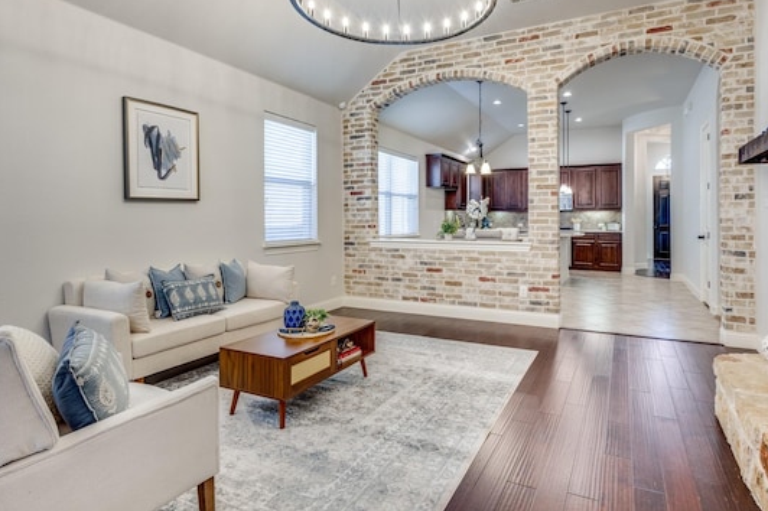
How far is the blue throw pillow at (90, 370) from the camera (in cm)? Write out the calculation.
Opposite edges: (79, 322), (79, 430)
Actual size ≈ 35.7 cm
Apparent size = 430 − 322 = 108 px
Focal length ≈ 440 px
Depth = focal length × actual size / apparent size = 440 × 35.7 / 108 = 145.4 cm
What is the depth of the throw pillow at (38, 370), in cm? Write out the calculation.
Opposite edges: (5, 325), (61, 421)
Actual size ≈ 38.9 cm
Apparent size = √((61 − 5)² + (421 − 325)²) = 111 px
Depth = focal length × actual size / apparent size = 440 × 38.9 / 111 = 154.2 cm
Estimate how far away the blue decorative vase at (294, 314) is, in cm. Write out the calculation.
Opposite edges: (293, 300), (293, 329)
Actual size ≈ 20.4 cm
Apparent size = 329 − 300 = 29 px
Depth = focal length × actual size / apparent size = 440 × 20.4 / 29 = 309.5 cm
